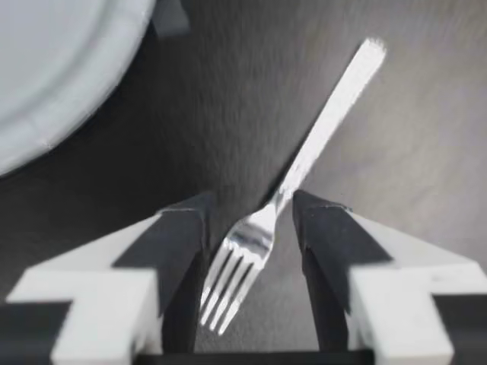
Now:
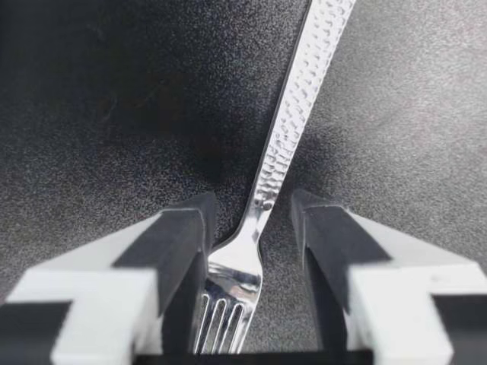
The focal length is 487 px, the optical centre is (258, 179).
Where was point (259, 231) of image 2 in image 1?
[276, 213]
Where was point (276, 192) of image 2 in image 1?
[292, 190]
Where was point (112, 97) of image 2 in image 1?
[215, 111]
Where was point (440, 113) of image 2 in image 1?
[395, 166]
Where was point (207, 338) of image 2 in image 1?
[227, 280]
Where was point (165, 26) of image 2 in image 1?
[255, 80]
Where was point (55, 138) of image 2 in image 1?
[174, 125]
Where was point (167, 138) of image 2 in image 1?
[239, 142]
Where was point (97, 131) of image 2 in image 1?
[200, 128]
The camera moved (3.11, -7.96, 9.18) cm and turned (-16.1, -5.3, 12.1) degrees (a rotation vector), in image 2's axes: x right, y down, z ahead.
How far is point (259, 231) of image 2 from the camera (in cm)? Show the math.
Same point in image 1: (276, 213)
Lens distortion: small
Corrected for the turn = (276, 213) rotated by (16.1, 5.3, -12.1) degrees = (314, 66)
Shift in y = 66 - 231 = -165 px
Pixels from centre = 66 - 179 = -113 px
Depth = (focal length * move down - pixels from centre * move ahead) / shift = (487 * (-7.96) - (-113) * 9.18) / (-165) = (-3876.52 - (-1037.34)) / (-165) = -2839.18 / (-165) = 17.2 cm
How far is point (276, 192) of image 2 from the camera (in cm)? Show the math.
Same point in image 1: (292, 190)
Lens distortion: small
Corrected for the turn = (292, 190) rotated by (16.1, 5.3, -12.1) degrees = (326, 38)
Shift in y = 38 - 192 = -154 px
Pixels from centre = 38 - 179 = -141 px
Depth = (focal length * move down - pixels from centre * move ahead) / shift = (487 * (-7.96) - (-141) * 9.18) / (-154) = (-3876.52 - (-1294.38)) / (-154) = -2582.14 / (-154) = 16.8 cm
